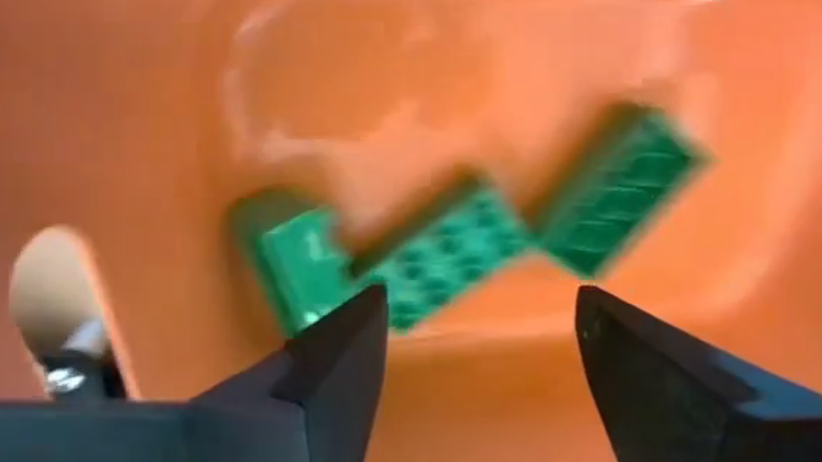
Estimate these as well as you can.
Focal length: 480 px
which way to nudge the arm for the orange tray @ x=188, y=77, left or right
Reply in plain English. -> To reach the orange tray, the hand has to go left.
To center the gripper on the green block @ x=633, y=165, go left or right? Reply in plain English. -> To grasp the green block @ x=633, y=165, the jaws have to slide right.
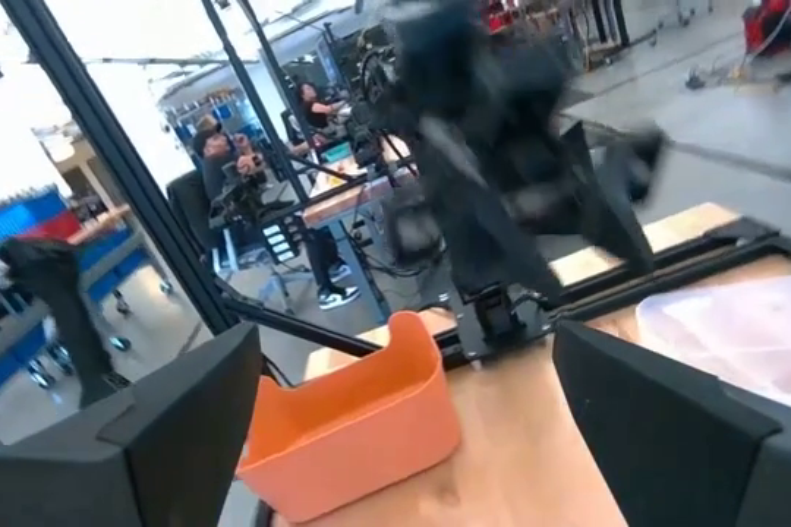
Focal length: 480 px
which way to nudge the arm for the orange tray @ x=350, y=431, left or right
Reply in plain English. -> To reach the orange tray, the hand has to go left.
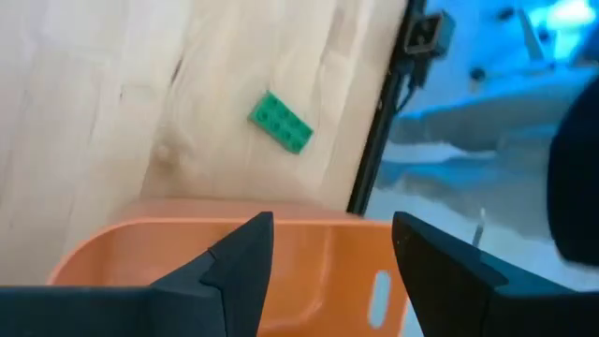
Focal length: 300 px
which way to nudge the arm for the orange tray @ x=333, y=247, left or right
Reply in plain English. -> To reach the orange tray, the hand has to go right.
